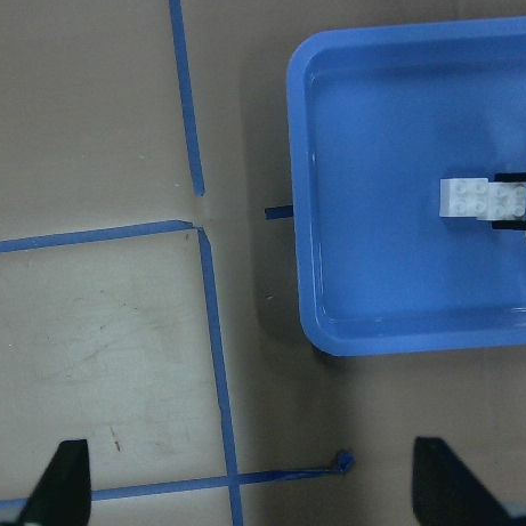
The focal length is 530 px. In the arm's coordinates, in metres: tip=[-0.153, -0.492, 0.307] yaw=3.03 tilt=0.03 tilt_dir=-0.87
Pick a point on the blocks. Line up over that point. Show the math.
Blocks: at (478, 196)
Going straight down, the gripper lands at: (233, 287)
Error right in the picture ≈ 0.205 m
Error up in the picture ≈ 0.078 m
Picture right, in the arm's axes = (cos(yaw), sin(yaw)) = (cos(3.03), sin(3.03)) = (-0.994, 0.111)
Picture up, in the arm's axes = (-sin(yaw), cos(yaw)) = (-0.111, -0.994)
Move = error right × picture right + error up × picture up = 0.205 × (-0.994, 0.111) + 0.078 × (-0.111, -0.994) = (-0.212, -0.055) m
Target = tip + move = (-0.153, -0.492) + (-0.212, -0.055) = (-0.365, -0.547) m
Distance to move = √((-0.212)² + (-0.055)²) = 0.219 m
Already lined up (within 0.02 m)? 0.219 ≥ 0.02, so no
